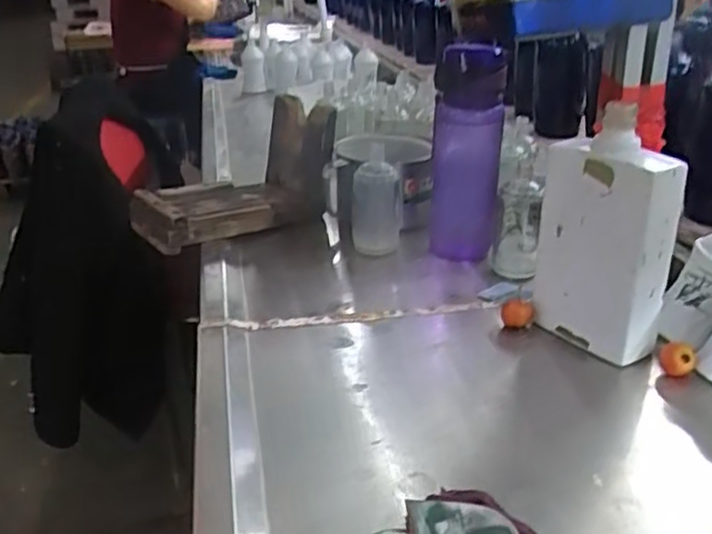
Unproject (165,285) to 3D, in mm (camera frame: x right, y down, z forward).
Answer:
(-346, 35, 1310)

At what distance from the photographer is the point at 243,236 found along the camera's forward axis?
0.88 m

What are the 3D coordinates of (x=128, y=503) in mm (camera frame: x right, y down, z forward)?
(-470, 491, 1488)

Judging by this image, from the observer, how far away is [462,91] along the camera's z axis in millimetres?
770

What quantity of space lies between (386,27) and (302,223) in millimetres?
1765

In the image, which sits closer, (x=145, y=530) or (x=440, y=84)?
(x=440, y=84)

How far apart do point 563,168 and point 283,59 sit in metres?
1.28

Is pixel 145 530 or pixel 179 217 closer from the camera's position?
pixel 179 217

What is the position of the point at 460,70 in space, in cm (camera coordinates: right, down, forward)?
(11.1, -20.7, 75.8)

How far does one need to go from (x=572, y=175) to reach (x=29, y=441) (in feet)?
4.48

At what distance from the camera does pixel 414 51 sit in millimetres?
2178

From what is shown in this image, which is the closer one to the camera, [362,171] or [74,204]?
[362,171]

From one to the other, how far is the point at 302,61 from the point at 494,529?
1.56 metres

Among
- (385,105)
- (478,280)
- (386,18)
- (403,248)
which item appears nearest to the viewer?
(478,280)

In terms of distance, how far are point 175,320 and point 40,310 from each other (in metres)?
0.23

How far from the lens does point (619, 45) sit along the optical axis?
61.0 cm

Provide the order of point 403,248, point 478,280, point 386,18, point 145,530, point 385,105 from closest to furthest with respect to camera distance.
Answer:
point 478,280, point 403,248, point 385,105, point 145,530, point 386,18

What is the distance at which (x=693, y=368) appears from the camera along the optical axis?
0.59m

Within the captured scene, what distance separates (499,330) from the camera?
67.9cm

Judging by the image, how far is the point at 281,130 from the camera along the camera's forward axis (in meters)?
0.97

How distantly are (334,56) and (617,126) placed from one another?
1352 mm

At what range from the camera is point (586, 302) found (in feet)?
2.07

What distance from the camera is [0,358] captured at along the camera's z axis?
1.89 metres
